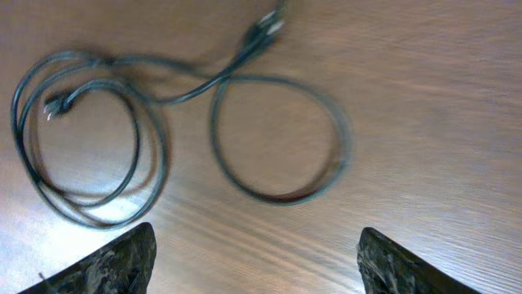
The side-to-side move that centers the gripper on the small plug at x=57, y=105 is 0.241 m to the left.
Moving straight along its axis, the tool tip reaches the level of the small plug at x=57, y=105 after 0.230 m.
